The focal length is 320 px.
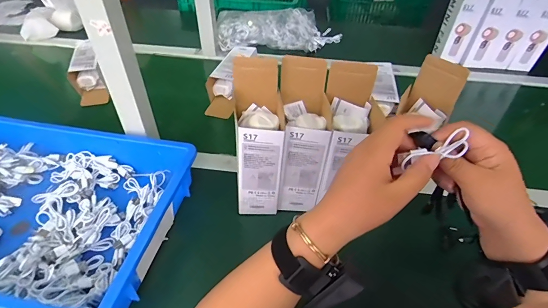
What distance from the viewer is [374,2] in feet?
5.334

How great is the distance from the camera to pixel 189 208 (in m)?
0.537

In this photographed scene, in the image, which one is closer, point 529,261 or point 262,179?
point 529,261

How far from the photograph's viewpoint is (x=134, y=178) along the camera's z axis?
0.566m

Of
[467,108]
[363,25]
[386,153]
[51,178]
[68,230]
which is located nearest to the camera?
[386,153]

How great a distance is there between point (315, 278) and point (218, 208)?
292mm

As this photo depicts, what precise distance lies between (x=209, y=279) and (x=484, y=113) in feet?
3.199

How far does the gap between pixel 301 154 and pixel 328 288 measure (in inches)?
7.38

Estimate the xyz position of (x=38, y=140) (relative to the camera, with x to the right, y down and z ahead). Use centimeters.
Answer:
(-43.7, -2.5, 58.7)

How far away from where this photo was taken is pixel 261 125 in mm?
429

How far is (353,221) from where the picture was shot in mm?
283

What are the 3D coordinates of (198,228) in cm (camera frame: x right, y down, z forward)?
(-12.8, 12.8, 54.2)

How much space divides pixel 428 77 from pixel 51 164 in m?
0.644

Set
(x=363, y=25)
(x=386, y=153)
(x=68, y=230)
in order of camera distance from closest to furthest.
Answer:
(x=386, y=153) < (x=68, y=230) < (x=363, y=25)

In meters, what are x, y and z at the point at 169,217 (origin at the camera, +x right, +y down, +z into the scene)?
(-0.162, 0.098, 0.492)

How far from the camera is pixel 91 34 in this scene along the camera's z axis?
1.453ft

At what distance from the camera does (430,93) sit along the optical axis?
0.450m

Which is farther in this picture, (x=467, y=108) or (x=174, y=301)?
(x=467, y=108)

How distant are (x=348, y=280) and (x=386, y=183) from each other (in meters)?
0.108

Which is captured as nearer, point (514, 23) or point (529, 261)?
point (529, 261)

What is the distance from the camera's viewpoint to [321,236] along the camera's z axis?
293 mm

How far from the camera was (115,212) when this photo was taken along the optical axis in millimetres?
507

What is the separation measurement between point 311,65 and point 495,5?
2.260ft
